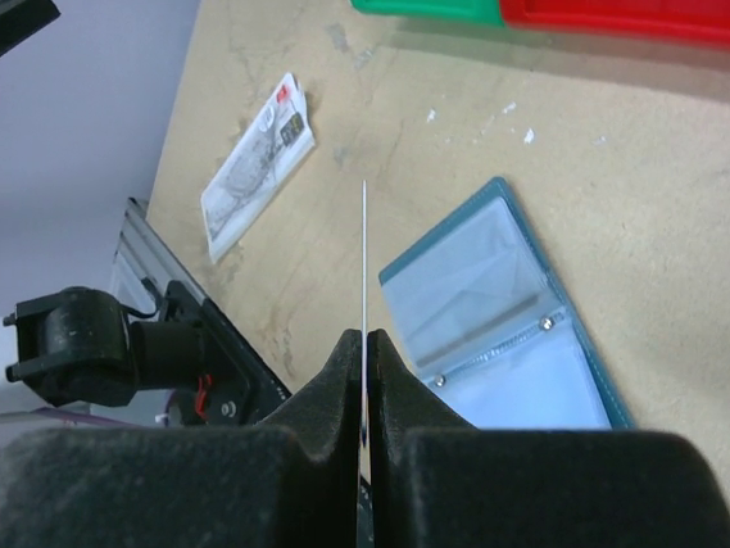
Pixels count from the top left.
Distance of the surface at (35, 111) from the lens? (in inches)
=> about 22.5 in
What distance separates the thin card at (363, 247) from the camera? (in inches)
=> about 13.2 in
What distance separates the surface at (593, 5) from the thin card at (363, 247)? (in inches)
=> about 7.3 in
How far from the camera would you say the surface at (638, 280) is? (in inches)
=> about 8.5 in
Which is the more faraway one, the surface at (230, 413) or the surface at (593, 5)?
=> the surface at (230, 413)
